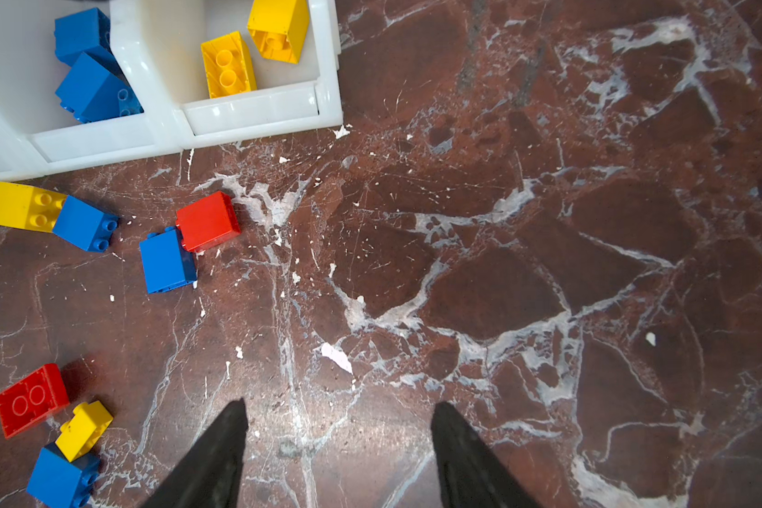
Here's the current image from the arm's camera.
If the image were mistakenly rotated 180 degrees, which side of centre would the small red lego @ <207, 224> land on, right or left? right
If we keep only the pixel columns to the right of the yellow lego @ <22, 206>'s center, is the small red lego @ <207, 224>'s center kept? yes
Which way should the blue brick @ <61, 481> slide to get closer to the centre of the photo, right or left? right
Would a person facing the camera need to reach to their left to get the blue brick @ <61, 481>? no
